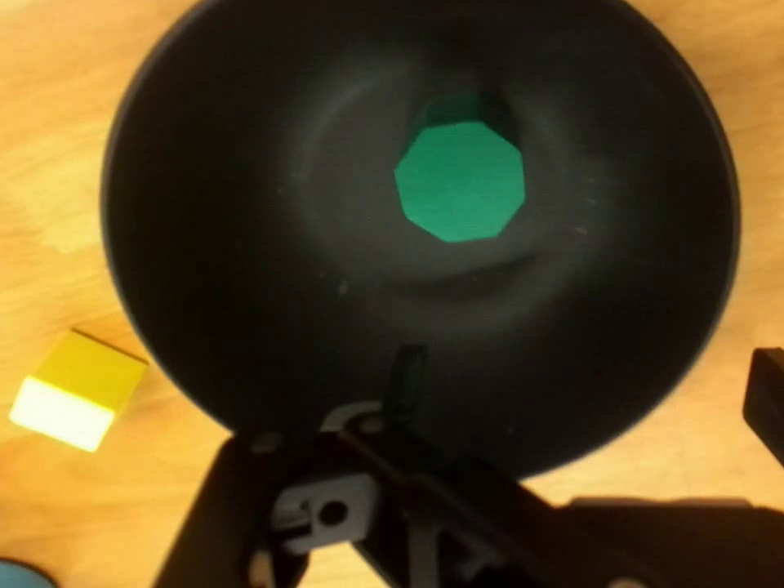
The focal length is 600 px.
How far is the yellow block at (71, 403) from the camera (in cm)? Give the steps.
Actual size ≈ 4.3 cm
Opposite edges: (56, 438), (99, 342)
Size in the image = √((99 - 56)² + (438 - 342)²) = 105 px
Depth = focal length × actual size / size in the image = 600 × 4.3 / 105 = 24.6 cm
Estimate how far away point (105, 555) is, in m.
0.35
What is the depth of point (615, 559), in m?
0.07
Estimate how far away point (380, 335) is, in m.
0.25
